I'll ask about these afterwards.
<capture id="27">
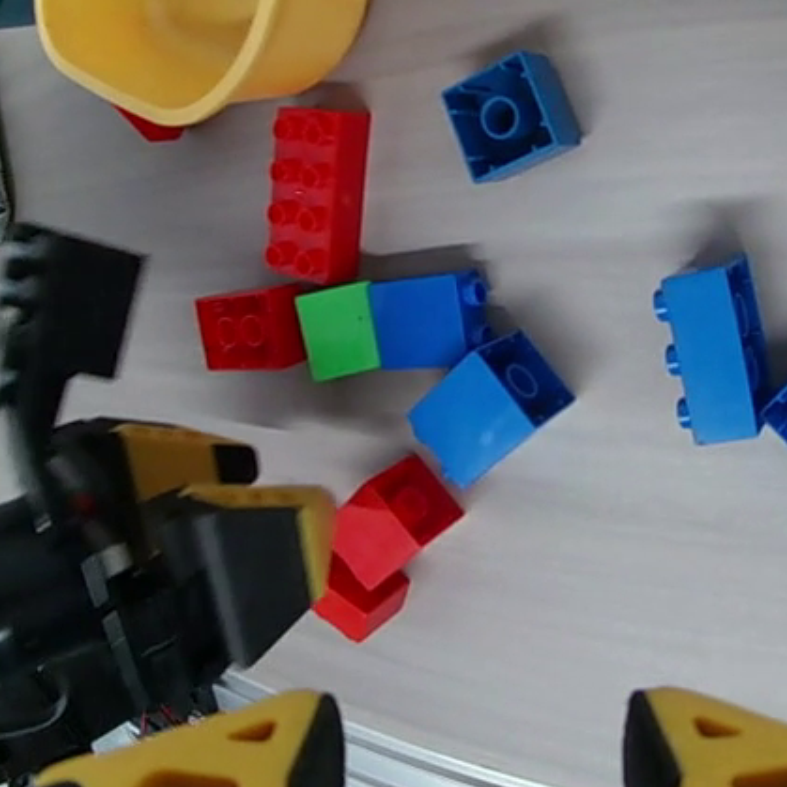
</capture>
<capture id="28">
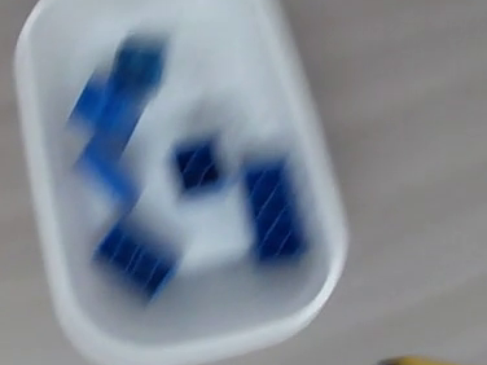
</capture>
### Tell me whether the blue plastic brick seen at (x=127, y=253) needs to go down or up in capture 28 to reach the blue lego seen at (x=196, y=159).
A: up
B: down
A

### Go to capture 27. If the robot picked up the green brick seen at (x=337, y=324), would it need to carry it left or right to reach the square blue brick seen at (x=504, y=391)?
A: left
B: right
B

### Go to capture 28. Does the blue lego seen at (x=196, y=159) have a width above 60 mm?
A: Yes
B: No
B

